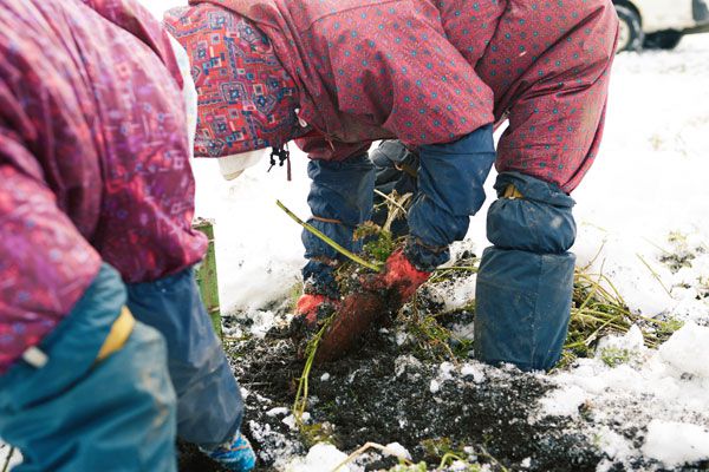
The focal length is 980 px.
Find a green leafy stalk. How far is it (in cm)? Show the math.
Pixel: (330, 241)
Endpoints: (275, 203), (378, 271)
Span in pixels = sqrt((378 - 275)^2 + (271 - 203)^2) = 123 px
Real span ≈ 25.0 cm
Depth = focal length * real span / span in pixels = 980 * 25.0 / 123 = 199.2 cm
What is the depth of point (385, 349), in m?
1.986
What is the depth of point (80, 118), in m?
1.253
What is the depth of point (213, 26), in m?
1.799
